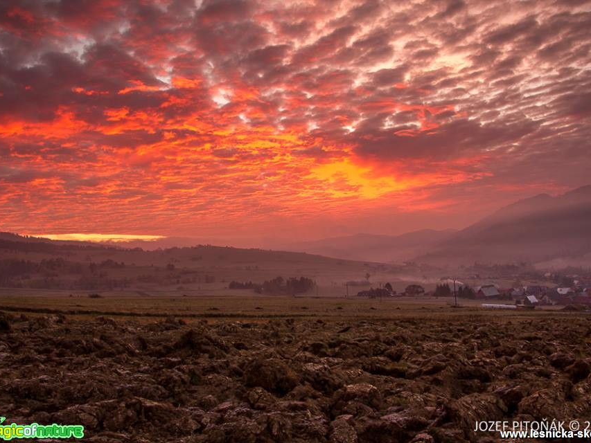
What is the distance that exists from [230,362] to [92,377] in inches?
241

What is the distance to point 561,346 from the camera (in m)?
31.6

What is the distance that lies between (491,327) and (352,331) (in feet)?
58.9

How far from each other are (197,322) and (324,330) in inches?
510

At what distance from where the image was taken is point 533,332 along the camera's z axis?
137ft

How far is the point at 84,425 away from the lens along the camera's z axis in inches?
495

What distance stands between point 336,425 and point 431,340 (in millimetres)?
21293

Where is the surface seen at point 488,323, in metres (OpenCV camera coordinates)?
(22.98, 12.23, 54.10)

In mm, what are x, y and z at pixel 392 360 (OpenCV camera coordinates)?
(5150, 7398, 24040)

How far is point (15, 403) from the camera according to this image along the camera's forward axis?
45.2ft

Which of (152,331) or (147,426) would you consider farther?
(152,331)

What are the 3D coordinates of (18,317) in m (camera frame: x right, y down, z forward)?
(-19.98, 6.94, 32.39)

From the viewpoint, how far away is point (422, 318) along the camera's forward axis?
221ft

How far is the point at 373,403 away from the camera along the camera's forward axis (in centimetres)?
1560

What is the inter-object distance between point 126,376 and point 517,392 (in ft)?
48.1

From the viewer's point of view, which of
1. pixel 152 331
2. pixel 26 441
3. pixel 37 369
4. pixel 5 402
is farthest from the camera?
pixel 152 331

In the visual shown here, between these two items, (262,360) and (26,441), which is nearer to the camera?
(26,441)

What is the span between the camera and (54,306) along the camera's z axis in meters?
61.9

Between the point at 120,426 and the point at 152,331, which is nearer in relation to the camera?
the point at 120,426

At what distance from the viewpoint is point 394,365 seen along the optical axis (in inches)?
848

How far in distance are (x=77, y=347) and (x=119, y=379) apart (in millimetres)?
6604

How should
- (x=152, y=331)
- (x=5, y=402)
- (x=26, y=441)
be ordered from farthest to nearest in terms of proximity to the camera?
(x=152, y=331), (x=5, y=402), (x=26, y=441)

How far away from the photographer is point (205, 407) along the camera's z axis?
1511 centimetres
